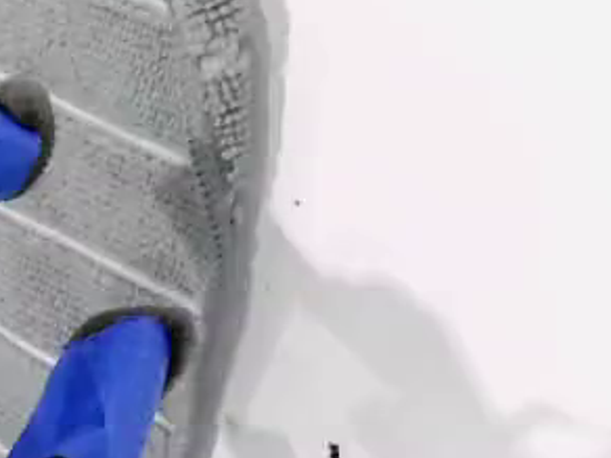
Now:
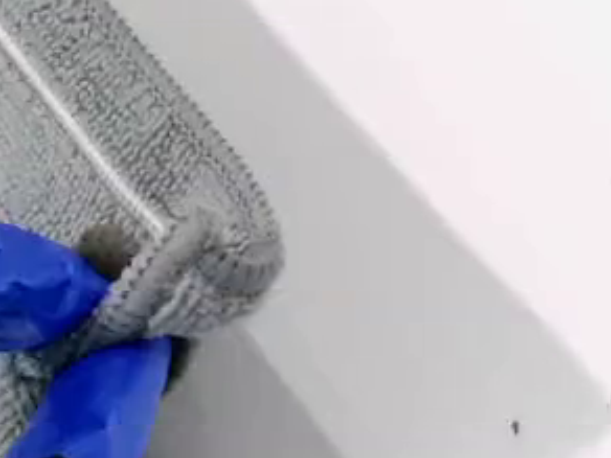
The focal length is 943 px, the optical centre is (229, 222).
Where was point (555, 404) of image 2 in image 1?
out of view
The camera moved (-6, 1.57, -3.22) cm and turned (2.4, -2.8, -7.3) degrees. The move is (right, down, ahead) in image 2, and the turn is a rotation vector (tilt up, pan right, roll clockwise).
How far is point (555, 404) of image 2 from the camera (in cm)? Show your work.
In image 1: out of view, so can't triangulate
Depth by eye ≈ 20.7 cm
